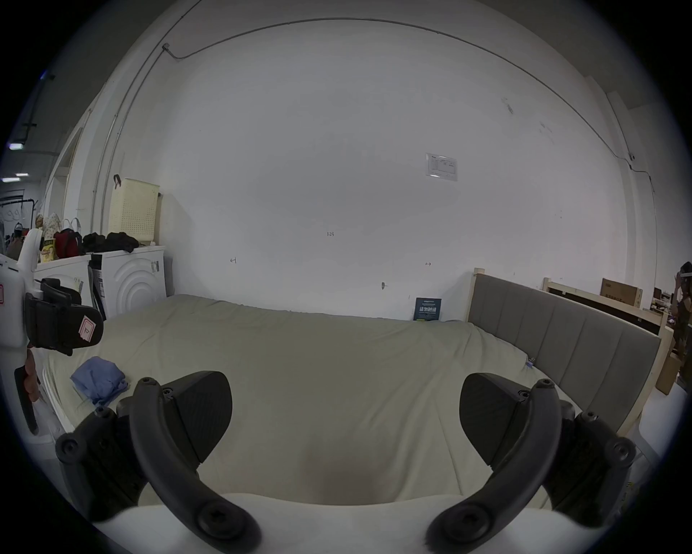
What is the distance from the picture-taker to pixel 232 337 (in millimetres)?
750

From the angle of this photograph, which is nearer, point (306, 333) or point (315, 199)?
point (306, 333)

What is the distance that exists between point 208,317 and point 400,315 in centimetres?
113.0

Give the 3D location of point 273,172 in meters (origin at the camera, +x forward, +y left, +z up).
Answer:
(1.165, 0.473, 0.682)

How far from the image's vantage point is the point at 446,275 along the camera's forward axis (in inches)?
48.46

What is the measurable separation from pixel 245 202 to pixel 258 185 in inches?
5.50

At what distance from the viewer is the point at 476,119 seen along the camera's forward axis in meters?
1.052

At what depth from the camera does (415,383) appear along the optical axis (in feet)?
1.866

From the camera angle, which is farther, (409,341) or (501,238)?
(501,238)

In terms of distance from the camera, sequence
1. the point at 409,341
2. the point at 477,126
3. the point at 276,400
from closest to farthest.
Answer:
the point at 276,400
the point at 409,341
the point at 477,126

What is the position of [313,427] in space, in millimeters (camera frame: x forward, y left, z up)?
(391, 76, -349)

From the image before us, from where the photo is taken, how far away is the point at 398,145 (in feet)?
3.675

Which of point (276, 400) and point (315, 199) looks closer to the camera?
point (276, 400)

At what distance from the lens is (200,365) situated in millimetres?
524

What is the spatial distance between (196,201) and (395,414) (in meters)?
1.719

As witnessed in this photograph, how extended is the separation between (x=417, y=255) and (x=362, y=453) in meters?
1.107

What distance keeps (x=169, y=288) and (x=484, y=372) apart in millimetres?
2124

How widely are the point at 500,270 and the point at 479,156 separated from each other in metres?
0.843

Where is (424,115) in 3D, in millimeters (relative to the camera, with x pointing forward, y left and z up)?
(1074, -547, 1132)

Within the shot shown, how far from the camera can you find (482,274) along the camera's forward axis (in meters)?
1.132

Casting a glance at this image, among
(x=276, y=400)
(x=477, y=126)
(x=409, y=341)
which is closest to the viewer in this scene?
(x=276, y=400)

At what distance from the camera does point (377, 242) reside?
121.6 cm

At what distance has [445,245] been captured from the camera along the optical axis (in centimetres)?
120.5
